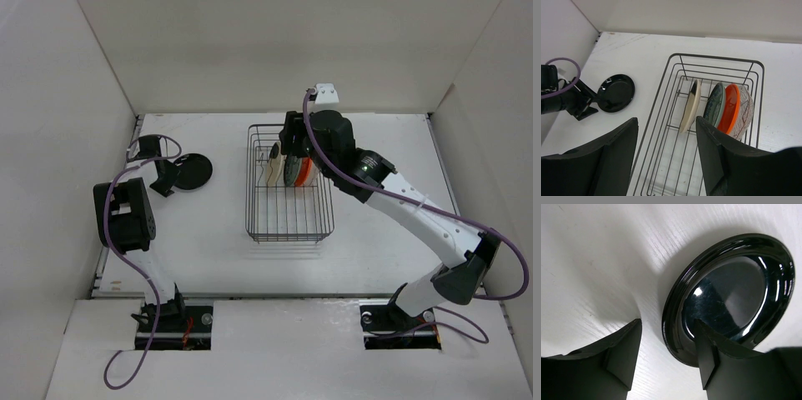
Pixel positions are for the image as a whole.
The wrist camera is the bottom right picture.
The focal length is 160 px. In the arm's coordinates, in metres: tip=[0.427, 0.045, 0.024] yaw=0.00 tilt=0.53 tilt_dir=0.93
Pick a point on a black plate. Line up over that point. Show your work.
Black plate: at (732, 290)
Spot straight below the gripper: (666, 321)
Gap right in the image ≈ 0.067 m
Gap up in the image ≈ 0.023 m
Image right, in the arm's axes = (cos(yaw), sin(yaw)) = (cos(0.00), sin(0.00)) = (1.000, 0.000)
Image up, in the arm's axes = (-sin(yaw), cos(yaw)) = (0.000, 1.000)
Move = gap right * image right + gap up * image up = 0.067 * (1.000, 0.000) + 0.023 * (0.000, 1.000) = (0.067, 0.023) m
New position = tip + move = (0.427, 0.045) + (0.067, 0.023) = (0.494, 0.068) m
Distance to move = sqrt(0.067^2 + 0.023^2) = 0.071 m
Lined up to begin with (within 0.02 m)? 0.071 >= 0.02, so no
